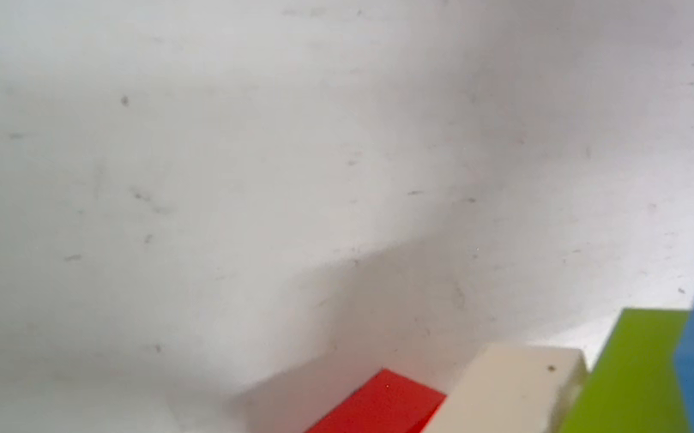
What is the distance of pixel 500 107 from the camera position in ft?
0.368

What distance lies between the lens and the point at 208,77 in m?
0.084

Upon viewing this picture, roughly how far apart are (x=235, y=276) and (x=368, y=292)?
0.080ft

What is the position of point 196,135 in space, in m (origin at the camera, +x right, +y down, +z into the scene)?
(-0.022, -0.011, 0.083)

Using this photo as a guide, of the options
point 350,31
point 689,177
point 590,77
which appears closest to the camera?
point 350,31

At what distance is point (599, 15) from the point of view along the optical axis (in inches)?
4.95

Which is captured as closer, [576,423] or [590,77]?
[576,423]

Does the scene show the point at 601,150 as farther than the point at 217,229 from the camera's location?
Yes

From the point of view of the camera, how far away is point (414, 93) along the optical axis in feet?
0.333

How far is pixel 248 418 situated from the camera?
0.302 ft

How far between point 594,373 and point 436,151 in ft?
0.144

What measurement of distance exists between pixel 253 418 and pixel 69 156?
0.047 m

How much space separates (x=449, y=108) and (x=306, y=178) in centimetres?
3.1

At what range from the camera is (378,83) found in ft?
0.320

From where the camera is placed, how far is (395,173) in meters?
0.101

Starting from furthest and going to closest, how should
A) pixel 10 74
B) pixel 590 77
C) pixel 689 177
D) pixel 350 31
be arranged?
pixel 689 177, pixel 590 77, pixel 350 31, pixel 10 74

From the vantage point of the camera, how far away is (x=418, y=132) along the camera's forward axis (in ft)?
0.336

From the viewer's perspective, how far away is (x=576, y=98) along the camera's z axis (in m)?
0.123

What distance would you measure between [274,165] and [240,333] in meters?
0.025

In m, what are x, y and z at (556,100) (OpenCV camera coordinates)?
(0.043, -0.022, 0.120)

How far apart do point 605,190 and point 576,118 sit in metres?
0.018

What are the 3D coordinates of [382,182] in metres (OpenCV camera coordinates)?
(0.006, -0.005, 0.100)

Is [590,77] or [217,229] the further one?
[590,77]
